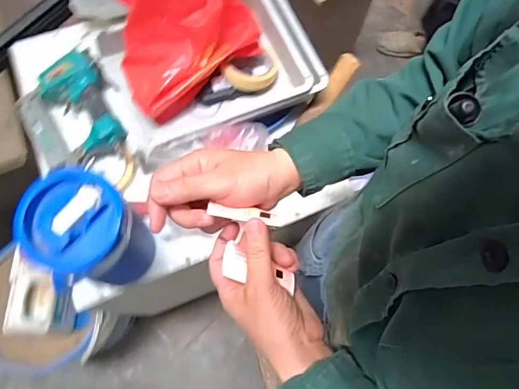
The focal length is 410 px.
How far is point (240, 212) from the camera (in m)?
0.365
